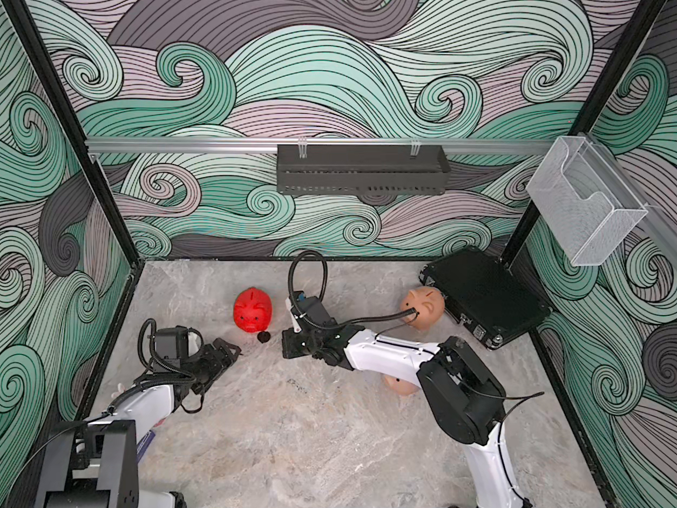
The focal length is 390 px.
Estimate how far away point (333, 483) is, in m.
0.817
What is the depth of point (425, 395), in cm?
56.3
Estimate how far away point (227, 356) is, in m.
0.834
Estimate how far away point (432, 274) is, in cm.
112.2
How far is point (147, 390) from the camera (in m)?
0.603
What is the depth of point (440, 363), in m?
0.579
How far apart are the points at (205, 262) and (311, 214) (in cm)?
37.1
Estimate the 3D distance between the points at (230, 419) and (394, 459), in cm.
37.8
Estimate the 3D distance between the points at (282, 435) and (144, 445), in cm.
30.0
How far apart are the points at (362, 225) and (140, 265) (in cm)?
71.4
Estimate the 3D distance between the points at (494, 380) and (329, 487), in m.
0.431
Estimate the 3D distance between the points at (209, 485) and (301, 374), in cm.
31.9
